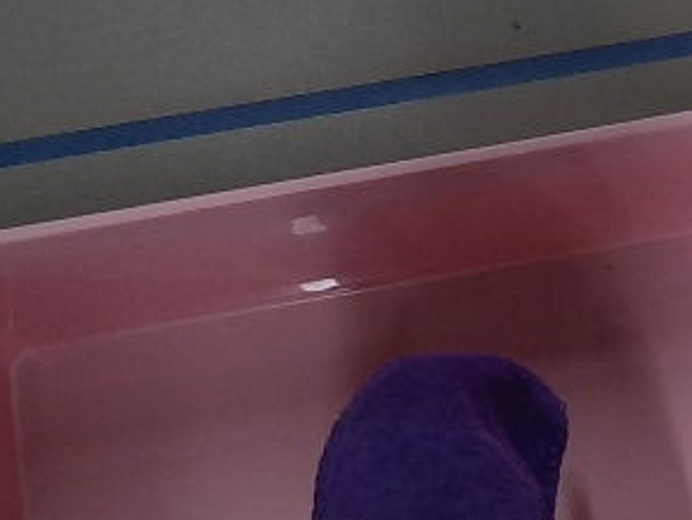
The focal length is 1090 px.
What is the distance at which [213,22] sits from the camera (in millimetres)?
455

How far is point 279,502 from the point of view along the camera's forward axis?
0.40m

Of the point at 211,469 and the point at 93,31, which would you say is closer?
the point at 211,469

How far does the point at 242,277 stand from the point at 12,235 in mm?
85

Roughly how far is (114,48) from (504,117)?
158 millimetres

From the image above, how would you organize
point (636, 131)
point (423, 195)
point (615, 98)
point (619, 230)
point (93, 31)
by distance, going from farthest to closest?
point (93, 31) → point (615, 98) → point (619, 230) → point (423, 195) → point (636, 131)

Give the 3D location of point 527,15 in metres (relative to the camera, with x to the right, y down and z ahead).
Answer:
(0.073, -0.099, 0.441)

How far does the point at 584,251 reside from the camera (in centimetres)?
40.9

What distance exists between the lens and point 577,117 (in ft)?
1.40

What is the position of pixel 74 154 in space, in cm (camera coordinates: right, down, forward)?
(-10.5, -4.1, 44.7)

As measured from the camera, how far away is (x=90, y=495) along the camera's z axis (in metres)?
0.41

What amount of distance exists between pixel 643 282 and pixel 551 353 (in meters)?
0.04

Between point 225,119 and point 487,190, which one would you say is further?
point 225,119

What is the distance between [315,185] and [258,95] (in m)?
0.13

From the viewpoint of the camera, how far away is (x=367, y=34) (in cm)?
44.7

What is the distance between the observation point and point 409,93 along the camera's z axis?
0.44 meters

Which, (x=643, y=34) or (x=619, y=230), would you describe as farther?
(x=643, y=34)

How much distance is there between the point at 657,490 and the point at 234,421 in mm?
157

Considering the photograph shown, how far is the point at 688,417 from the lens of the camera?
0.39m

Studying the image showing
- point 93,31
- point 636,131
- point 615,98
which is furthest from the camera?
point 93,31

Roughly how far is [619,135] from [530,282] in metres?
0.10

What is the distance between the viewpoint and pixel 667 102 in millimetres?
425

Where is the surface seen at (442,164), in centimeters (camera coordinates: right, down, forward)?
(2.8, -2.8, 31.8)
